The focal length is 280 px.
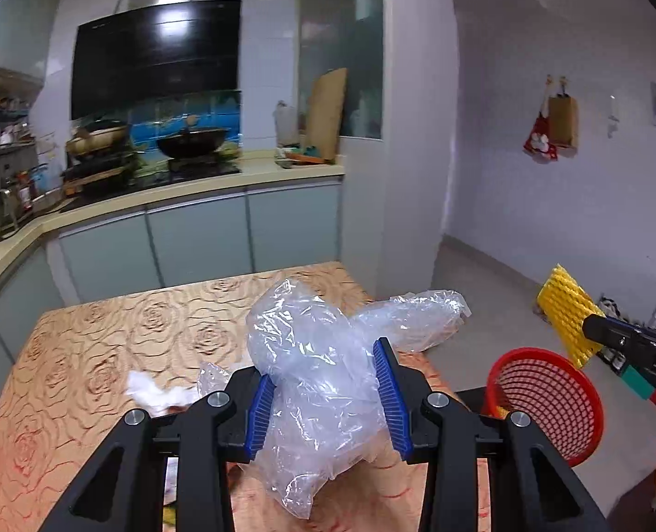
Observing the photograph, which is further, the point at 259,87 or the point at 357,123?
the point at 259,87

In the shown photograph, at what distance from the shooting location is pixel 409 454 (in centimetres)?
6.0

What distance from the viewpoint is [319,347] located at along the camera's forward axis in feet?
0.300

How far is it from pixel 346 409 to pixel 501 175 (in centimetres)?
223.3

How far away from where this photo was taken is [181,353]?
0.326m

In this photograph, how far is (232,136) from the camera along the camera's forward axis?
4.310 ft

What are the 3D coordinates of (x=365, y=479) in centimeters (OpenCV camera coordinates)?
(3.4, 18.8, 19.8)

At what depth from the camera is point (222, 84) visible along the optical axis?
43.05 inches

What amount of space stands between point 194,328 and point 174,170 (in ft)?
3.106

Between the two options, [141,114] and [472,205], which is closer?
[141,114]

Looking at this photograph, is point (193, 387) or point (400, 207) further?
point (400, 207)

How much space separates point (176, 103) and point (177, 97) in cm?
3.5

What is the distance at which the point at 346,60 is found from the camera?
0.896 m

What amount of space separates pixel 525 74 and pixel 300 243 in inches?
76.25

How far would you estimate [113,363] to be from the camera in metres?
0.292

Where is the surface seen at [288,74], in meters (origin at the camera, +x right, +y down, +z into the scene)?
(-0.209, -1.046, 1.285)

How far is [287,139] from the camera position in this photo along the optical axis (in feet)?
4.502
